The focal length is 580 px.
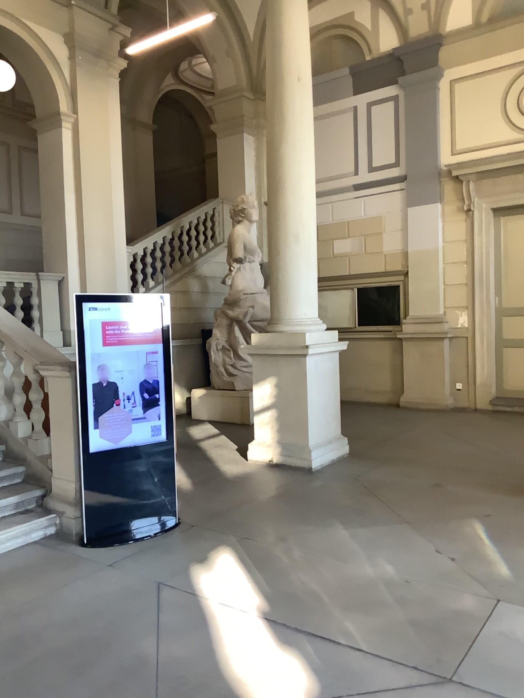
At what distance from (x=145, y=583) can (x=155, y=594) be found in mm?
174

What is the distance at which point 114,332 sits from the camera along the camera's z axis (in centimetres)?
438

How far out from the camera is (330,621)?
297 centimetres

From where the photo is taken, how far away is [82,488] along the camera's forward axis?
13.9ft

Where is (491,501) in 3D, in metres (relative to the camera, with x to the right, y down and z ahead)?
(1.87, 1.30, 4.69)

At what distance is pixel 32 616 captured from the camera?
10.2 ft

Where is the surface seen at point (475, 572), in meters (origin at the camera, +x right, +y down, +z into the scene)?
(1.28, 1.38, 3.46)

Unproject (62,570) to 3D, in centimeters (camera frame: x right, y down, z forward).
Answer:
(-127, 147, 371)

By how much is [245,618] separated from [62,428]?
2188mm

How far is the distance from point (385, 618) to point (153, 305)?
110 inches

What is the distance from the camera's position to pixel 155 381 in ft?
15.0

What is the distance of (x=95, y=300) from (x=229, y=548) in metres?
2.05

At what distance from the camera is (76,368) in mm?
4398

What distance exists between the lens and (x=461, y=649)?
271 cm

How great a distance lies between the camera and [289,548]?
3.93 metres

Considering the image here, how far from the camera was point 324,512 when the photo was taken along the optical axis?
15.2ft
